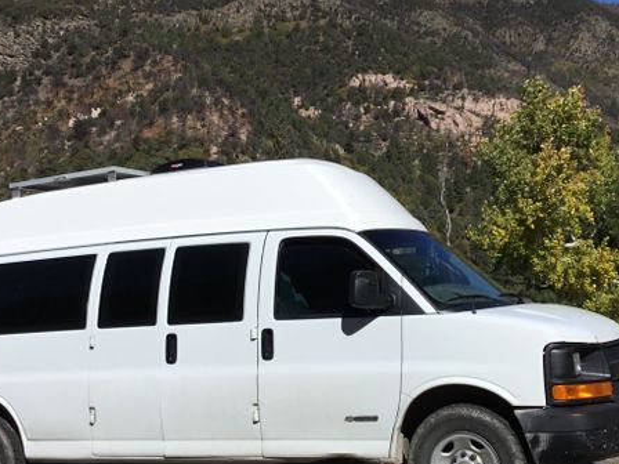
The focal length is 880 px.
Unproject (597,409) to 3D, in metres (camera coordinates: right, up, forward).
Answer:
(1.84, -1.13, 5.64)

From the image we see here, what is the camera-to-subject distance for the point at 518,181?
17336 mm

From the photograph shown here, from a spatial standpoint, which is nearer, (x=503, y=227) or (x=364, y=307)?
(x=364, y=307)

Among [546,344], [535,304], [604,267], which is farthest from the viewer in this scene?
[604,267]

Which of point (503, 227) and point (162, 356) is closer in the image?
point (162, 356)

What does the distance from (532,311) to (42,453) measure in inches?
158

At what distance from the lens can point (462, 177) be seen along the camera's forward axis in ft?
217

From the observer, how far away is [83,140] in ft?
259

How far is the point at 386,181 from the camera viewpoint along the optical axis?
64457 mm

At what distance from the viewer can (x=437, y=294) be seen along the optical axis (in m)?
6.13

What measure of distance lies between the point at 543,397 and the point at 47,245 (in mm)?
4242

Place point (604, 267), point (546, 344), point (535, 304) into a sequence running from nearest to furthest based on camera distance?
point (546, 344)
point (535, 304)
point (604, 267)

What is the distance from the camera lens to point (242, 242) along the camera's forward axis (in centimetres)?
655

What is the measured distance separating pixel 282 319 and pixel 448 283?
1.23 meters

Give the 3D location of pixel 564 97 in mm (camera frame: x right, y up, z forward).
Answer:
(5489, 2899, 18747)

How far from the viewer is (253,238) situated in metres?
6.52

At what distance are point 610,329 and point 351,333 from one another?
182cm

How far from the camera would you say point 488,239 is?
1756 centimetres

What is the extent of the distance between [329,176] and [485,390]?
195 centimetres

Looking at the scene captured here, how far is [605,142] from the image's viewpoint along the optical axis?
18.4m

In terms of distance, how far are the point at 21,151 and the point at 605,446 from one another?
80348 mm

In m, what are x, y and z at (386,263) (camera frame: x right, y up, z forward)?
(0.53, -0.21, 6.14)

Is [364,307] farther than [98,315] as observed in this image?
No
